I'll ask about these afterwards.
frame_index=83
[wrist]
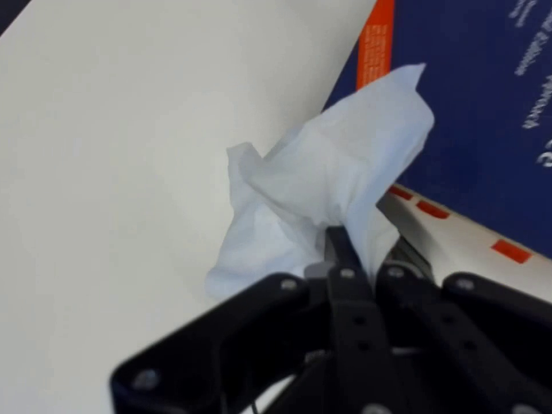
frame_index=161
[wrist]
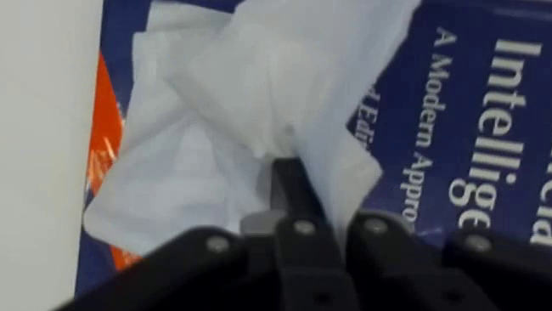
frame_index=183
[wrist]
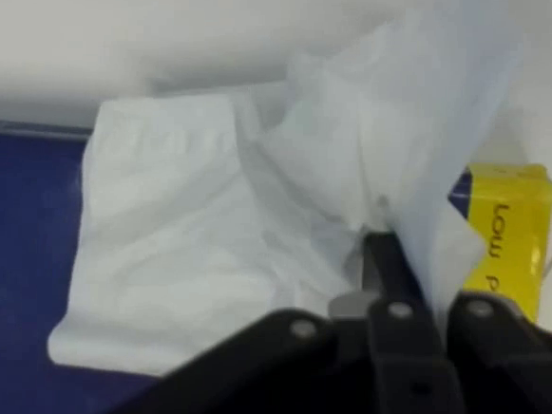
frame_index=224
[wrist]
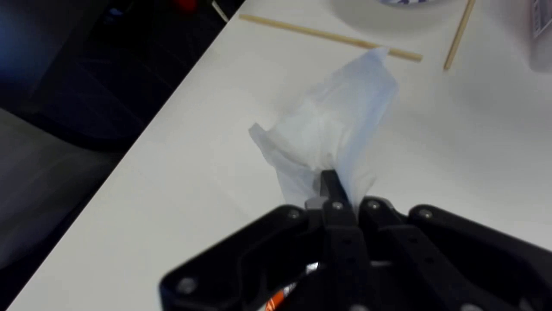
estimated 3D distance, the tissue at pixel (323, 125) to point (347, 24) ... 0.239 meters
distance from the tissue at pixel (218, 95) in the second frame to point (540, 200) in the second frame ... 0.138 meters
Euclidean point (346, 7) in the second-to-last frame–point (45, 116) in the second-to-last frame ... 0.129 meters
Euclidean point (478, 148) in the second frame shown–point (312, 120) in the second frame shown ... 0.107 meters
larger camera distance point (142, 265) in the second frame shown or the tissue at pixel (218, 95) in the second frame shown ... the tissue at pixel (218, 95) in the second frame shown
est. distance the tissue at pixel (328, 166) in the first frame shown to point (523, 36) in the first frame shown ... 0.222 meters
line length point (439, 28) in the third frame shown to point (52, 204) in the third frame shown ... 0.145 meters
